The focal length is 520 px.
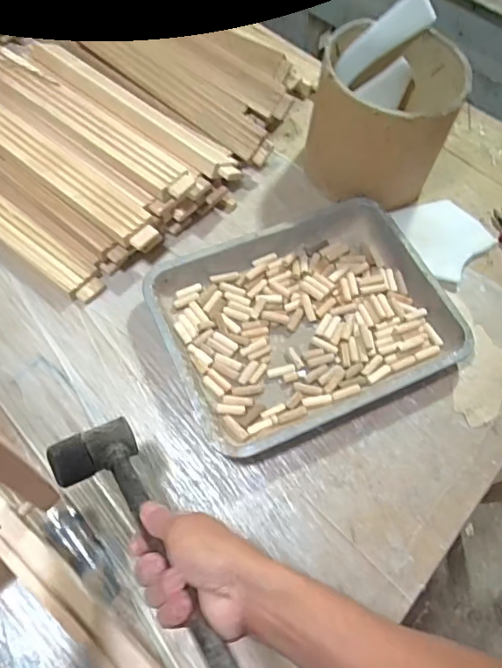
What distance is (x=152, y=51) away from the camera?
0.870 m

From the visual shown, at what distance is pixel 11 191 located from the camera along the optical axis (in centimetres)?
76.5

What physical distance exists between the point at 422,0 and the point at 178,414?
2.175ft

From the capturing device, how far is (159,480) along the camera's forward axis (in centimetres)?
63.7

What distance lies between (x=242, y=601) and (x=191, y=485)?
25.4 cm

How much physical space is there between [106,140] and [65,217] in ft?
0.427

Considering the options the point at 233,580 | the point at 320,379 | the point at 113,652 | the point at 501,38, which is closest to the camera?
the point at 233,580

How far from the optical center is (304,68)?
99.7 centimetres

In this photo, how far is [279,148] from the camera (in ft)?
2.936

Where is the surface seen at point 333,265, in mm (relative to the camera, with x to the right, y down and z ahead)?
(123, -103, 776)

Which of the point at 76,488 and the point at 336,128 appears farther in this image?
the point at 336,128

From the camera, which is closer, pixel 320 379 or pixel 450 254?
pixel 320 379

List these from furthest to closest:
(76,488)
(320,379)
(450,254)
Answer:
(450,254)
(320,379)
(76,488)

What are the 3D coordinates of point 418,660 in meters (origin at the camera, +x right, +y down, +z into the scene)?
(0.116, 0.226, 0.359)

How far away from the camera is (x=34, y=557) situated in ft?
1.696

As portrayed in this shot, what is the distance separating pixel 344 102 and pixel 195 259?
295mm

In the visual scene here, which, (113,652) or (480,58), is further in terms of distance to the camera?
(480,58)

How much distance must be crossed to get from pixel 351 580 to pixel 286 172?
0.619 m

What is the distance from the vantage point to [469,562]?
1352 mm

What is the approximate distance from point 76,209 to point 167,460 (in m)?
0.373

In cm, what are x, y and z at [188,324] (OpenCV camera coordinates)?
(-8.6, -1.3, 71.5)

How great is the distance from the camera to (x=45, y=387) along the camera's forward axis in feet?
2.207

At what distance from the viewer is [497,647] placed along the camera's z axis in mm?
1269
